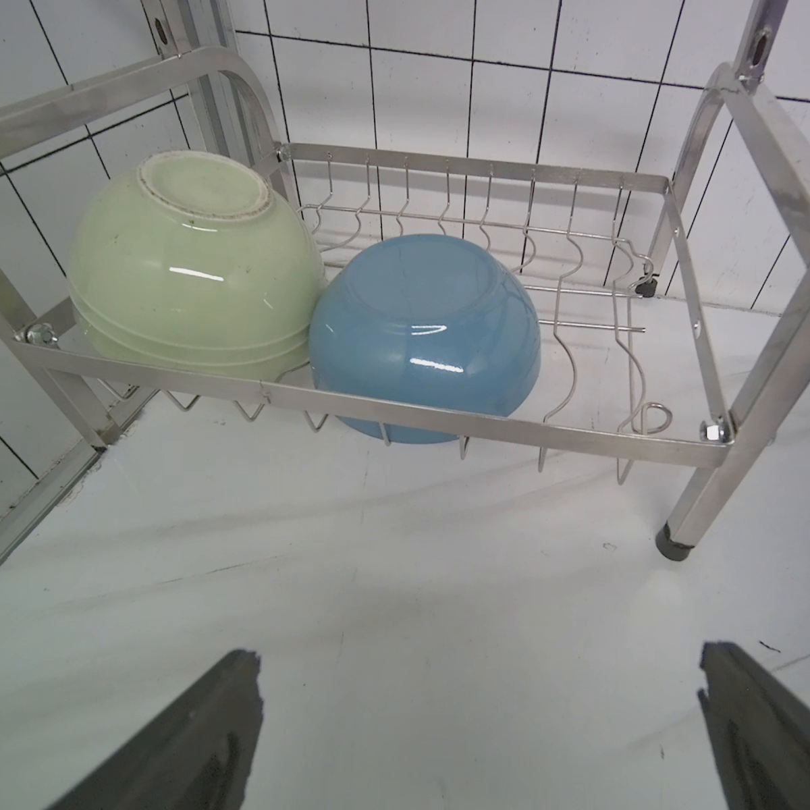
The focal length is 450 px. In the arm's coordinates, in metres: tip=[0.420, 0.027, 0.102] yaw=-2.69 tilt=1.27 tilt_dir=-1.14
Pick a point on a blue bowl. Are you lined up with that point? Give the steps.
Blue bowl: at (427, 329)
Going straight down, the gripper lands at: (445, 760)
Error right in the picture ≈ -0.014 m
Error up in the picture ≈ 0.113 m
Picture right, in the arm's axes = (cos(yaw), sin(yaw)) = (cos(-2.69), sin(-2.69)) = (-0.900, -0.436)
Picture up, in the arm's axes = (-sin(yaw), cos(yaw)) = (0.436, -0.900)
Move = error right · picture right + error up · picture up = -0.014 · (-0.900, -0.436) + 0.113 · (0.436, -0.900) = (0.062, -0.096) m
Goal = tip + move = (0.420, 0.027) + (0.062, -0.096) = (0.482, -0.069) m
Distance to move = √(0.062² + (-0.096)²) = 0.114 m
Lined up (within 0.02 m)? 0.114 ≥ 0.02, so no
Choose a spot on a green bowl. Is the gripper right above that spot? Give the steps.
Green bowl: at (194, 281)
Going straight down, the gripper lands at: (445, 760)
Error right in the picture ≈ -0.103 m
Error up in the picture ≈ 0.121 m
Picture right, in the arm's axes = (cos(yaw), sin(yaw)) = (cos(-2.69), sin(-2.69)) = (-0.900, -0.436)
Picture up, in the arm's axes = (-sin(yaw), cos(yaw)) = (0.436, -0.900)
Move = error right · picture right + error up · picture up = -0.103 · (-0.900, -0.436) + 0.121 · (0.436, -0.900) = (0.145, -0.064) m
Goal = tip + move = (0.420, 0.027) + (0.145, -0.064) = (0.565, -0.037) m
Distance to move = √(0.145² + (-0.064)²) = 0.158 m
Lined up (within 0.02 m)? 0.158 ≥ 0.02, so no
